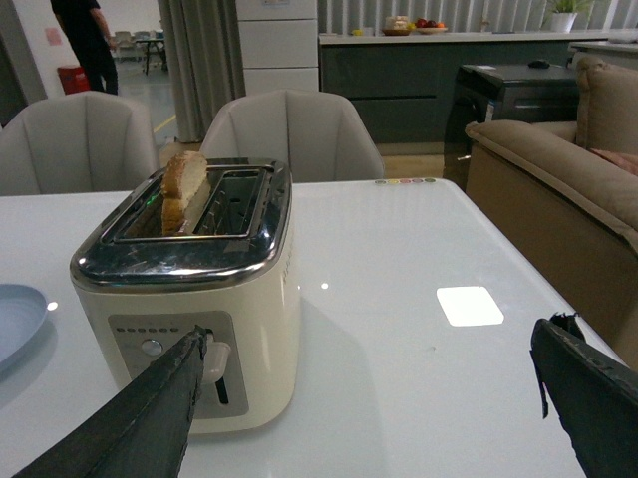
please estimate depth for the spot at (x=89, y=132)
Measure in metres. 1.036 metres
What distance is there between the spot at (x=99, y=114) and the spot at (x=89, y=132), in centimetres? 5.6 centimetres
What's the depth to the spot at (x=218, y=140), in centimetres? 100.4 centimetres
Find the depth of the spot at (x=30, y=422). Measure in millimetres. 381 millimetres
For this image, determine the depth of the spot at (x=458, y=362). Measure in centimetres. 43.7 centimetres
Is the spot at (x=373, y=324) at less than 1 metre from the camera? Yes
